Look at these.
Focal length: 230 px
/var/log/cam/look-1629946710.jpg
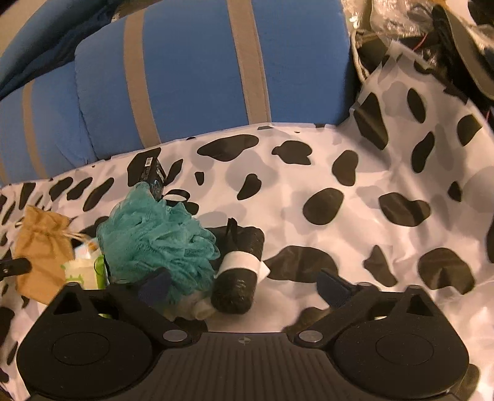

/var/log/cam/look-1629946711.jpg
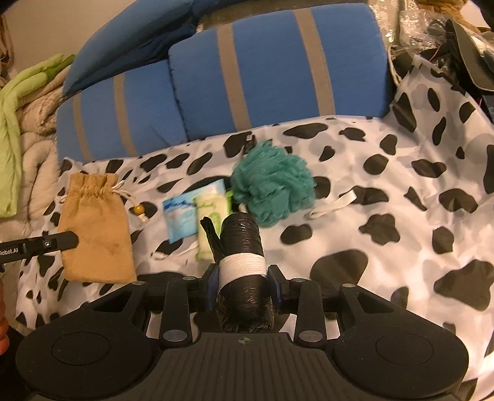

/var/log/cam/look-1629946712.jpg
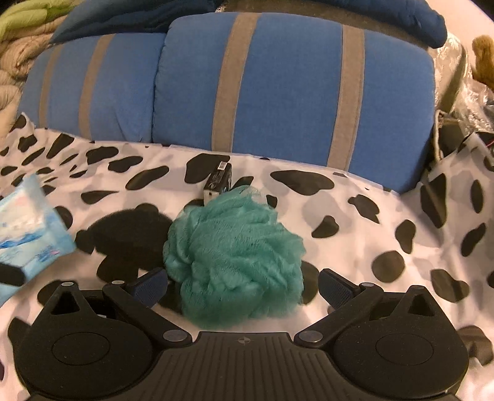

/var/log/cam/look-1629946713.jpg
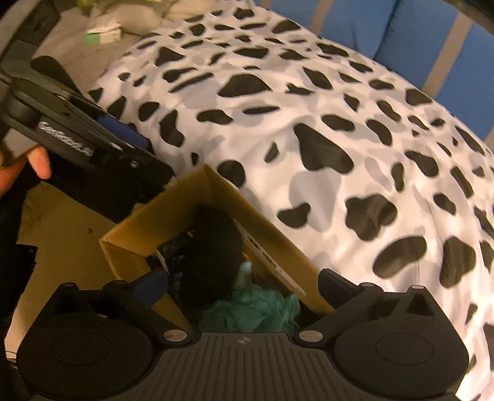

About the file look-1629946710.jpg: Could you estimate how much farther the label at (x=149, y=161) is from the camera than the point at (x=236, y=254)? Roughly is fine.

Estimated 15 cm.

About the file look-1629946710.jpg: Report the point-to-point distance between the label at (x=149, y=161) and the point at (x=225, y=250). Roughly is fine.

My estimate is 23 cm.

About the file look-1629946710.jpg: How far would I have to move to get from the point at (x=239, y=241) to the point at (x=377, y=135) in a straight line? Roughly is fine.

Best guess: 28 cm.

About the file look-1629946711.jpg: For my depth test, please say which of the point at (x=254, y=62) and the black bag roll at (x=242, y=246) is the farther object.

The more distant is the point at (x=254, y=62).

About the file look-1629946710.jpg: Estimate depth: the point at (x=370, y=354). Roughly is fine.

Looks like 5 cm.

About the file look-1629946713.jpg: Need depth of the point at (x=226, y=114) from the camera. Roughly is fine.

34 cm.

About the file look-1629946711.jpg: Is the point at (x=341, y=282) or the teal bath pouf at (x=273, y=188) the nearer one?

That would be the point at (x=341, y=282).

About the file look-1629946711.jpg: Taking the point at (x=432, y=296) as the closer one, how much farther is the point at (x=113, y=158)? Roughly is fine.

Around 52 cm, I think.

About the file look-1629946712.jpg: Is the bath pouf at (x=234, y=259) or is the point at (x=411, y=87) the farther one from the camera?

The point at (x=411, y=87), by depth.

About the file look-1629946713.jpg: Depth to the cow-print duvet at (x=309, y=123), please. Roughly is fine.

Roughly 34 cm.

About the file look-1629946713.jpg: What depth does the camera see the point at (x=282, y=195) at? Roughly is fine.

The depth is 29 cm.

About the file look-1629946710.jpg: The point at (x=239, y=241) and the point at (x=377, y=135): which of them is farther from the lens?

The point at (x=377, y=135) is the farther one.

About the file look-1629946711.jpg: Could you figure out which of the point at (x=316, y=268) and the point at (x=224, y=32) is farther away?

I think the point at (x=224, y=32).

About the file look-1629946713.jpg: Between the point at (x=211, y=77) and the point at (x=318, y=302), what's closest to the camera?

I'd say the point at (x=318, y=302).

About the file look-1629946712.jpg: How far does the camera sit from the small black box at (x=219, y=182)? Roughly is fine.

33 cm, roughly.

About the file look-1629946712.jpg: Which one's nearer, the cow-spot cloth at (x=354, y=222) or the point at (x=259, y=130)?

Should be the cow-spot cloth at (x=354, y=222).

